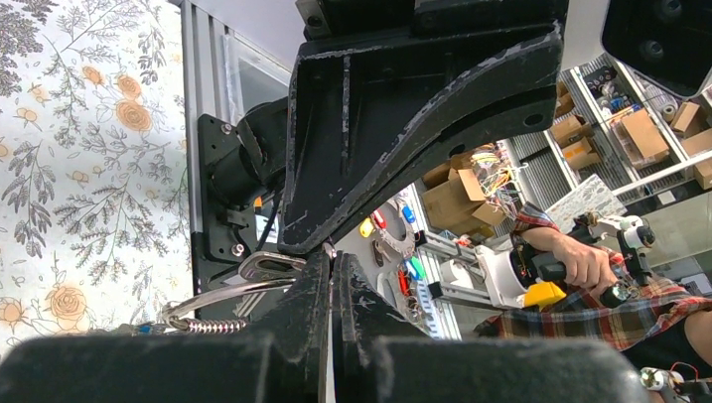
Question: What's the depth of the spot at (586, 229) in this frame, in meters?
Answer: The camera is separated from the spot at (586, 229) by 1.057 meters.

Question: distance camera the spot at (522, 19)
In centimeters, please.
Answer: In camera coordinates, the spot at (522, 19) has a depth of 14.8 centimeters.

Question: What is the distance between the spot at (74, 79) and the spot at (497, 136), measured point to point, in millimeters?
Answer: Taking depth into account, the spot at (74, 79) and the spot at (497, 136) are 434 millimeters apart.

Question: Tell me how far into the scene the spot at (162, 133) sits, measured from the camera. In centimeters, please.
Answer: The distance between the lens and the spot at (162, 133) is 48.5 centimeters.

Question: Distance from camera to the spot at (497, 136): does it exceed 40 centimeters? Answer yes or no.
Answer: no

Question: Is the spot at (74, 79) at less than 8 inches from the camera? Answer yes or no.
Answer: no

